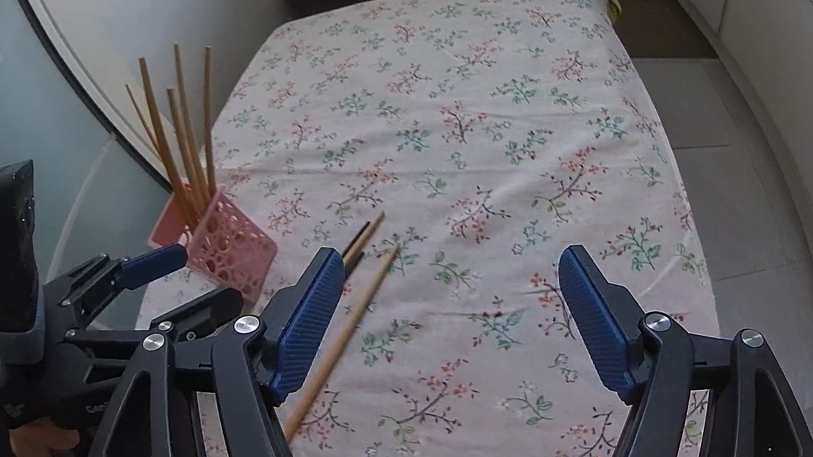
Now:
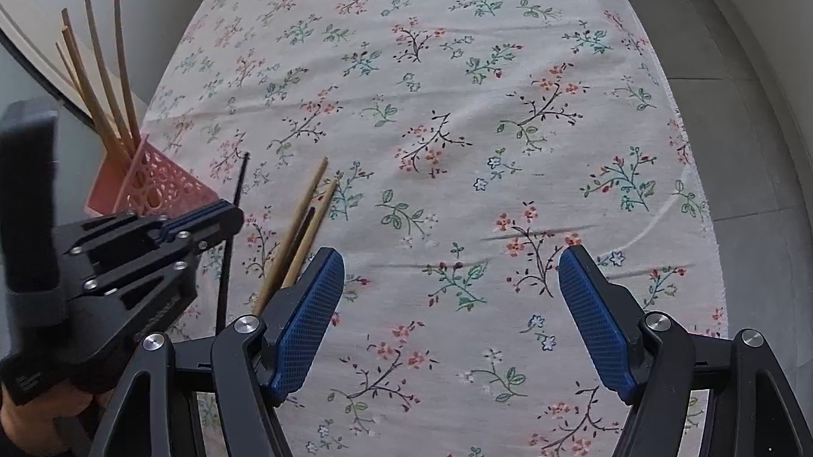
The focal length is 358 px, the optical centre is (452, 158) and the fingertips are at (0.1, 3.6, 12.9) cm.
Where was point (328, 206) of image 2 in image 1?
[389, 265]
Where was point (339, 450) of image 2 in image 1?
out of view
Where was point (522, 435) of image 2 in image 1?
[548, 453]
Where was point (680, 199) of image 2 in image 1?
[681, 259]
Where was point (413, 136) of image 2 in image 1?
[461, 208]
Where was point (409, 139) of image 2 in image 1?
[458, 209]
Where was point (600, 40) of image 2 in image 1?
[619, 126]
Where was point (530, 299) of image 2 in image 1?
[557, 341]
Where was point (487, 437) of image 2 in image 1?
[518, 454]
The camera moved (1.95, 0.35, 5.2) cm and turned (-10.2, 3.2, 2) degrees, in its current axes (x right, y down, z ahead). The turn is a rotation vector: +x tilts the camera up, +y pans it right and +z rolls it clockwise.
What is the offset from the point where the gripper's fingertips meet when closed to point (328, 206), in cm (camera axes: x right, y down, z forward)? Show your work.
In image 1: (389, 265)
Lens distortion: small
Without the rotation = (389, 265) rotated by (10.2, -3.2, -2) degrees = (373, 202)
Parallax in x = 373 - 328 = 45 px
Pixels from centre = 373 - 452 = -79 px
Depth = (focal length × move right - pixels from centre × move ahead) / parallax = (358 × 1.95 - (-79) × 5.2) / 45 = (698.1 - (-410.8)) / 45 = 1108.9 / 45 = 24.6 cm
Right of the camera ≈ -9.0 cm
Down from the camera ≈ 3.5 cm
Offset = (right, down, depth) - fingertips = (-9.0, 3.5, 24.6) - (0.1, 3.6, 12.9) = (-9.1, -0.1, 11.7) cm
Would the fingertips close on that exact spot? no
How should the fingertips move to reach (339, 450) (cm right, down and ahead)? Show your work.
In image 1: out of view, so can't triangulate
Depth by eye ≈ 16.2 cm
Right of the camera ≈ -7.1 cm
Down from the camera ≈ 18.5 cm
Offset = (right, down, depth) - fingertips = (-7.1, 18.5, 16.2) - (0.1, 3.6, 12.9) = (-7.2, 14.9, 3.3) cm
Would the fingertips close on that exact spot? no
